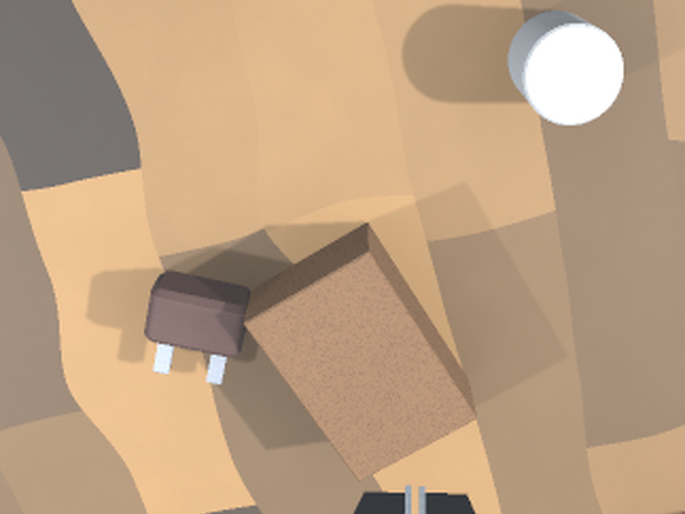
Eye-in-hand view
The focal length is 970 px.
The camera sees the cylinder near <565, 66> at a depth of 34cm.
Pixel <406, 236> and the charger near <196, 319> sit about 9cm from each other.
The charger near <196, 319> appears at a camera distance of 39cm.
Relative to the camera, pixel <66, 436> sits at a depth of 43cm.
Straight-line distance, pixel <66, 436> to pixel <580, 281>: 23cm.
